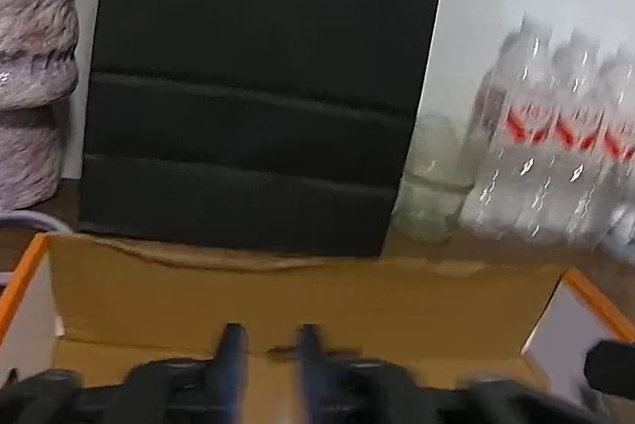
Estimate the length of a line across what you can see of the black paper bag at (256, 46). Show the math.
True span ~ 25.0 cm
Opposite edges: (96, 21), (424, 73)
Span in pixels = sqrt((424 - 96)**2 + (73 - 21)**2) = 332 px
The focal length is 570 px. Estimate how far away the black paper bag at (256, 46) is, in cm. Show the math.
Depth = focal length * true span / span in pixels = 570 * 25.0 / 332 = 42.9 cm
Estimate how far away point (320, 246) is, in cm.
46.7
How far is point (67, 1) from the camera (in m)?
0.418
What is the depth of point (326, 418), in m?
0.093
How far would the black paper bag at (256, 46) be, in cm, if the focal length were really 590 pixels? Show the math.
Depth = focal length * true span / span in pixels = 590 * 25.0 / 332 = 44.4 cm
